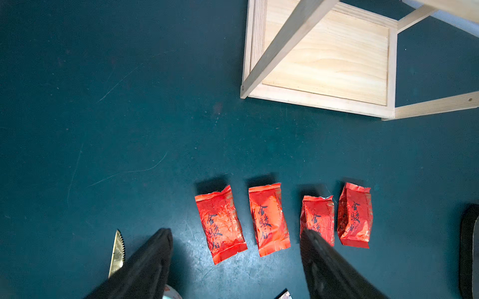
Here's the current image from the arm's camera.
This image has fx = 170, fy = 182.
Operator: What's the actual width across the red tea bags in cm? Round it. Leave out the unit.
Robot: 5
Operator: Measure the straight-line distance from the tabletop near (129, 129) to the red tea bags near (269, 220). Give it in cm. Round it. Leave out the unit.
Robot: 24
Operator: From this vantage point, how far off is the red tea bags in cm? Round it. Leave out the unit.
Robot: 26
